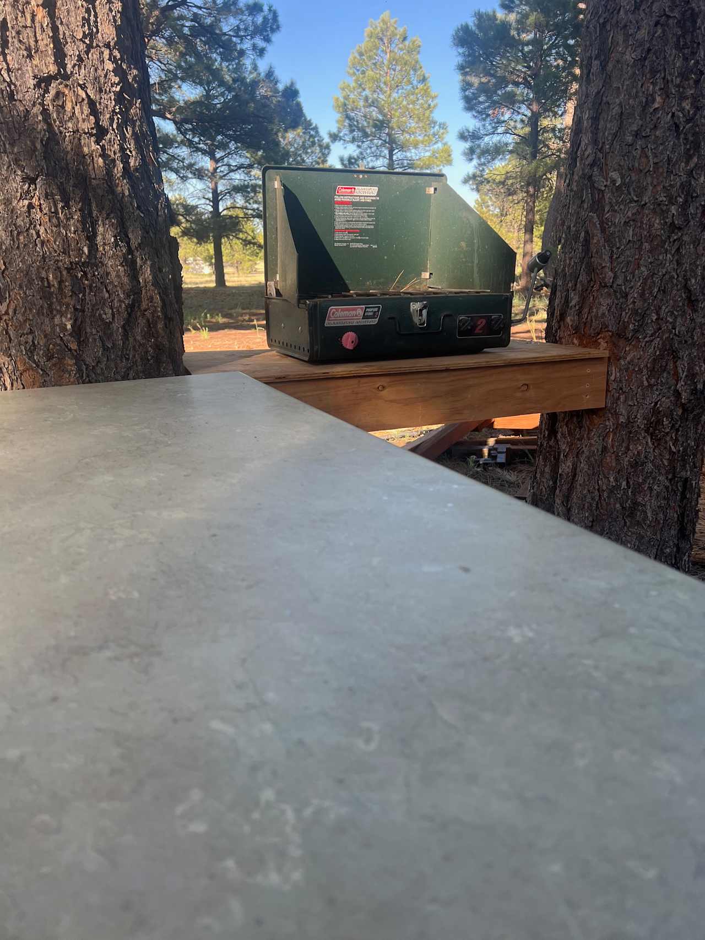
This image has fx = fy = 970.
1. Sanity check: how long is the stove lid at <375, 234> really?
0.57m
2. Checking: how far is the high-top table at <429, 385> from my camera right now?
1.98m
3. distance from the high-top table at <429, 385> to the stove lid at <375, 234>?
0.44m
